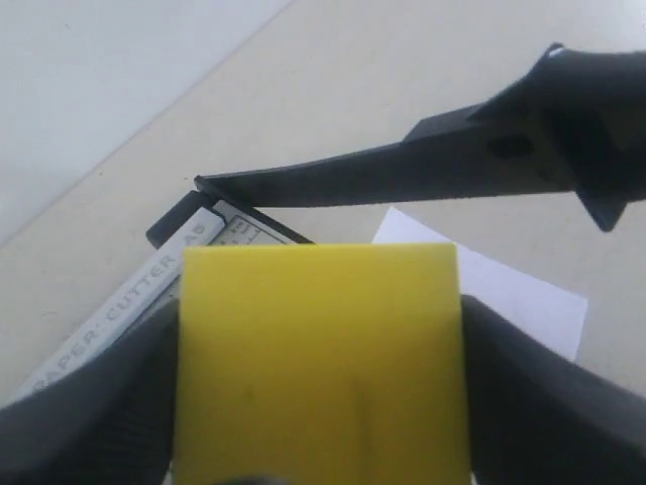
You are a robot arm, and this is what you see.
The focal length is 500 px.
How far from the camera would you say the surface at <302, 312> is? It's roughly 0.113 m from the lens.
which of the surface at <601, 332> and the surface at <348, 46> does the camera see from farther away the surface at <348, 46>
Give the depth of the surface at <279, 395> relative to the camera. It's about 0.109 m away.
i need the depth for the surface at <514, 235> Maybe 0.312 m.
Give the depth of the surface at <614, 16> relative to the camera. The surface at <614, 16> sits about 0.417 m away.
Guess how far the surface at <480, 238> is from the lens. The camera is 0.313 m from the surface at <480, 238>.
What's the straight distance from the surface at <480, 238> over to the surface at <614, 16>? I get 0.253 m.
